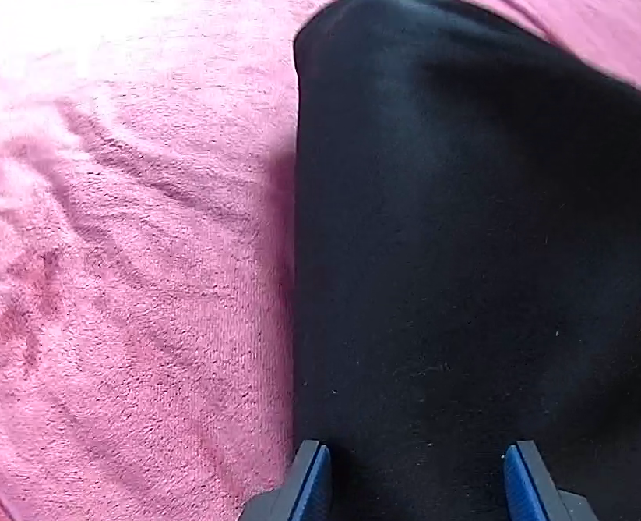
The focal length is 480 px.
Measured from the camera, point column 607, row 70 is 376 mm away.
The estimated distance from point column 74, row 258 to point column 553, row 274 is 187 mm.
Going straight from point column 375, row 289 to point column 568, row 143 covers 109 mm.
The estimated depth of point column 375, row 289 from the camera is 140 mm.
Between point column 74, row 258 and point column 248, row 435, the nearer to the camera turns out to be point column 248, row 435.
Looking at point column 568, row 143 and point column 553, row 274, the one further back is point column 568, row 143.
